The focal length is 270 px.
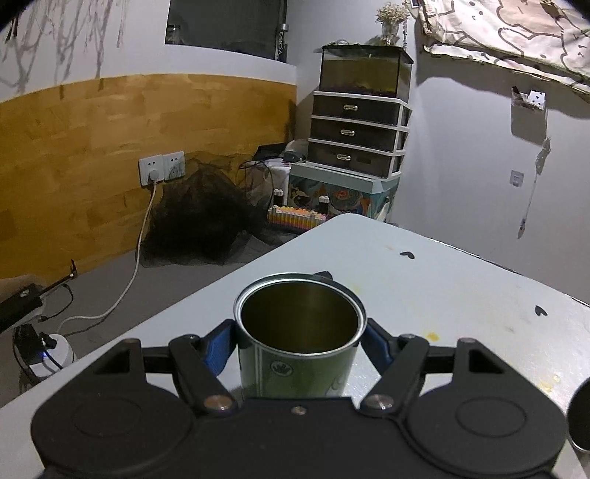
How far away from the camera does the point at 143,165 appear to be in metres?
0.696

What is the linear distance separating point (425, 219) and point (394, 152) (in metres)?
0.337

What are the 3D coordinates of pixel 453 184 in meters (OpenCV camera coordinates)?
(0.582, -0.275, 0.908)

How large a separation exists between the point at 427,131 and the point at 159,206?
964 mm

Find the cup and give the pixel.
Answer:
(299, 331)

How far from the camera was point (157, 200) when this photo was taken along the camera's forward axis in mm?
770

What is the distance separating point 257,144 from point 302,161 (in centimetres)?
21.9

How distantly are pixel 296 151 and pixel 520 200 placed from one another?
35.75 inches

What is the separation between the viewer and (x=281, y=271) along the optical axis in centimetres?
35.3

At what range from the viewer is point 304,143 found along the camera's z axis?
1.079 m

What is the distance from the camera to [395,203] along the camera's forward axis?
3.522ft

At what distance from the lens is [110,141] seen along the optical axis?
1.899 ft

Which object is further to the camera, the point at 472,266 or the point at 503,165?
the point at 503,165

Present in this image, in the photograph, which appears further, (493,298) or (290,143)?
(290,143)

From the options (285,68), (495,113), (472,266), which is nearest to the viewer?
(472,266)

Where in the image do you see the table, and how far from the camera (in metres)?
[460,294], 0.327 metres

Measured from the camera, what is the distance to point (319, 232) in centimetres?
46.0

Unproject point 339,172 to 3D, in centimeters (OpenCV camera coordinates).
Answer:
(12.7, -27.2, 86.7)

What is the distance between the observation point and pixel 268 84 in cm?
98.3
